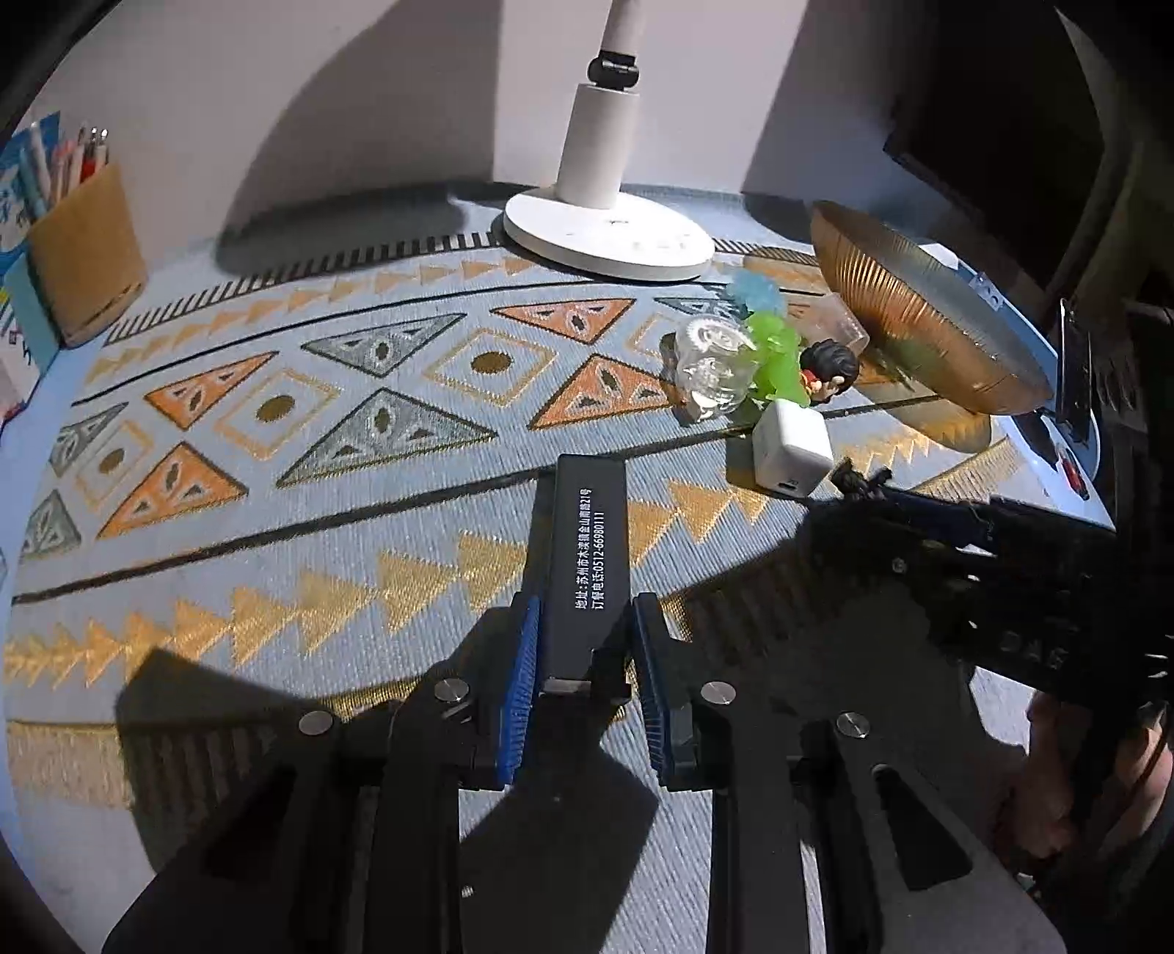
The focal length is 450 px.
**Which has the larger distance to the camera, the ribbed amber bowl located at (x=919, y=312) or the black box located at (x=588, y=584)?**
That's the ribbed amber bowl.

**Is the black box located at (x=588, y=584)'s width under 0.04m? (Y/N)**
Y.

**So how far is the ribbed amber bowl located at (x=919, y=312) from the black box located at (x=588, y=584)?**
They're about 0.26m apart.

